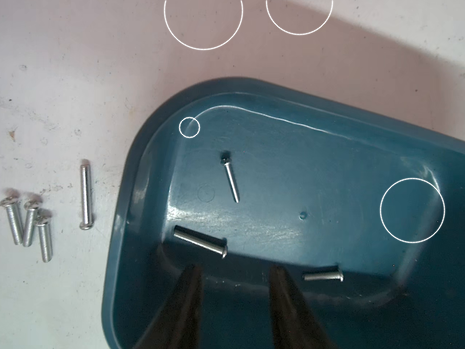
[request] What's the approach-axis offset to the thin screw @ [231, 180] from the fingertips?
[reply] 8.5 cm
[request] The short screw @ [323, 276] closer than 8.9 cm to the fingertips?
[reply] no
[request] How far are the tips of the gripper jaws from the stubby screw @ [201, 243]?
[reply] 10.0 cm
